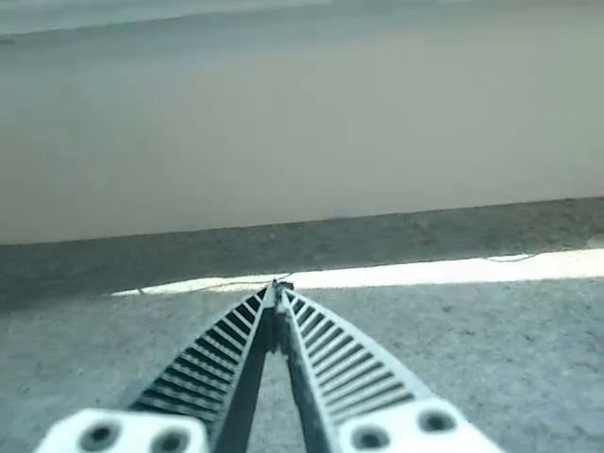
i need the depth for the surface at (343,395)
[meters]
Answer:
Estimated at 0.08 meters.
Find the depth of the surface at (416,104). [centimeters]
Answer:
Its depth is about 45 centimeters.
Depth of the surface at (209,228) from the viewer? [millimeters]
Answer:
The surface at (209,228) sits about 527 millimeters away.
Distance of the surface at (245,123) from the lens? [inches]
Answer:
Roughly 18 inches.
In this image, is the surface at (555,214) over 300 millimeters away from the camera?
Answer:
Yep
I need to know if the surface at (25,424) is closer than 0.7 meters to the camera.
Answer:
Yep
